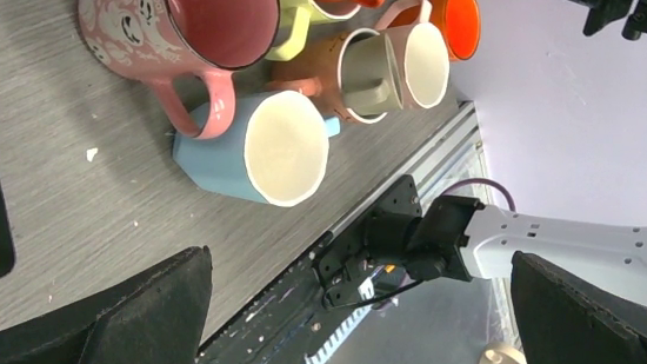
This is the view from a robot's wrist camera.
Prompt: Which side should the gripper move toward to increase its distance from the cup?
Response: Left

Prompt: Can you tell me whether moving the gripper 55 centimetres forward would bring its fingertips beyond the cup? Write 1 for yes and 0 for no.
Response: 1

